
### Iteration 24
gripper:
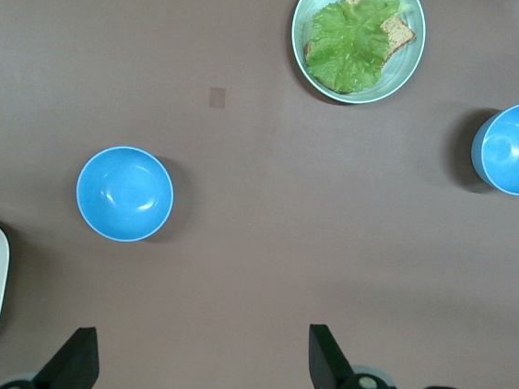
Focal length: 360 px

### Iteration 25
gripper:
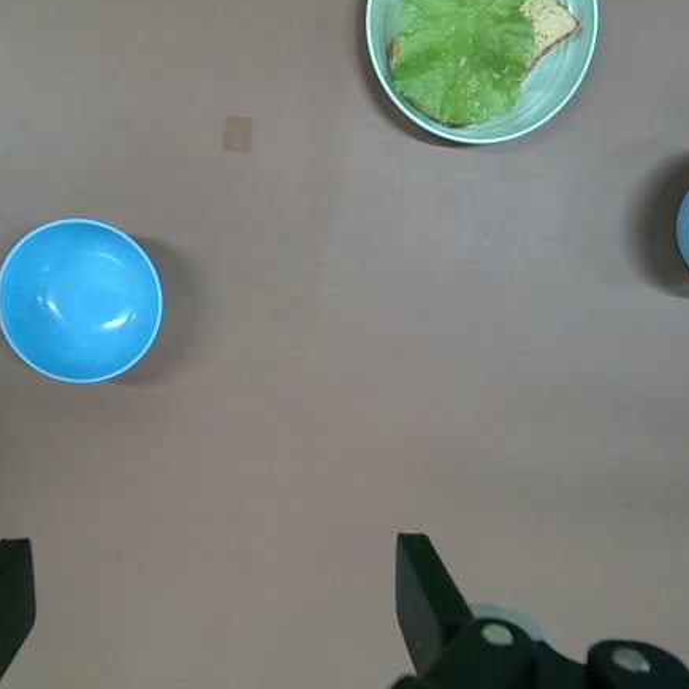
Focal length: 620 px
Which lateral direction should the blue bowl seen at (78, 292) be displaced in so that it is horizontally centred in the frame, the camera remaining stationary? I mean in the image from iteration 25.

Right

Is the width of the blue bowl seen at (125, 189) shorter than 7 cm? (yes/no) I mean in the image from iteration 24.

No

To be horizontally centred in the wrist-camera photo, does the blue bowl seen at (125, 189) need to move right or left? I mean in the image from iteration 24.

Right

